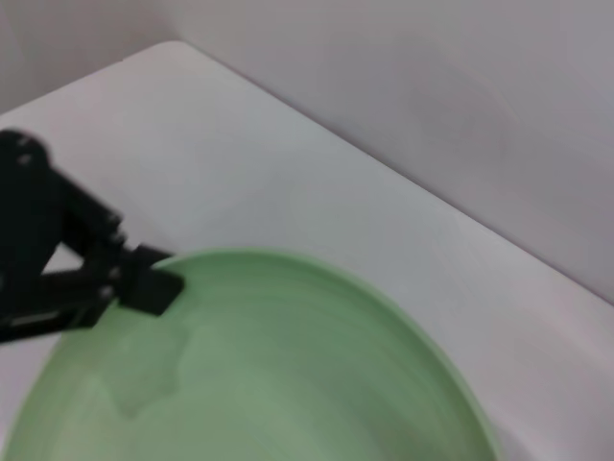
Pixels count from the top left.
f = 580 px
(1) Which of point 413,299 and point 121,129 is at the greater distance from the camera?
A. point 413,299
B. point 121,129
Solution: B
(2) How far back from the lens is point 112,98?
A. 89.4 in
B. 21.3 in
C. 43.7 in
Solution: B
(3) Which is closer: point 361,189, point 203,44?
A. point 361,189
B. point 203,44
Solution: A
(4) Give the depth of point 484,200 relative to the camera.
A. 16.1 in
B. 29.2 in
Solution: A
